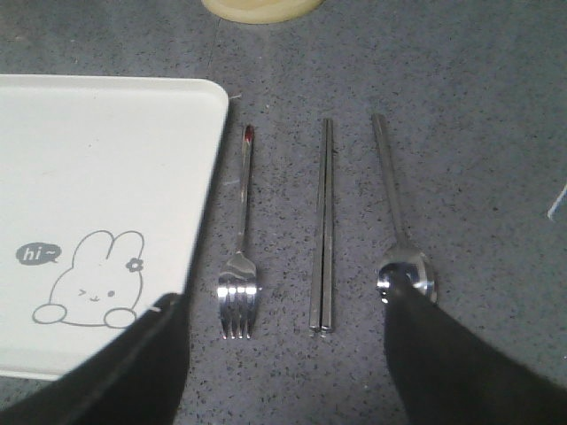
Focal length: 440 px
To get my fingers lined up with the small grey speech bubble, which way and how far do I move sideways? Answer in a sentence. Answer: The left/right displacement of the small grey speech bubble relative to the tool tip is 17.6 cm to the left.
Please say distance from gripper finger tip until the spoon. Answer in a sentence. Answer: The spoon is located 19.0 cm from the end effector's fingertips.
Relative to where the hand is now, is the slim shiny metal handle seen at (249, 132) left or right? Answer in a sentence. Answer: Relative to the end effector, the slim shiny metal handle seen at (249, 132) falls on the left.
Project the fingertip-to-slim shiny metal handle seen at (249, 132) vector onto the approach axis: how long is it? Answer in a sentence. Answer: Measured along the approach axis, the fingertips are short of the slim shiny metal handle seen at (249, 132) by 26.9 cm.
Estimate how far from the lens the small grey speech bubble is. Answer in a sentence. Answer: Along the camera's viewing axis, the small grey speech bubble is 30.9 cm out.
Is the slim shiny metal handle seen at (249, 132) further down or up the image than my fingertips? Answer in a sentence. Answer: In the image, the slim shiny metal handle seen at (249, 132) appears further up.
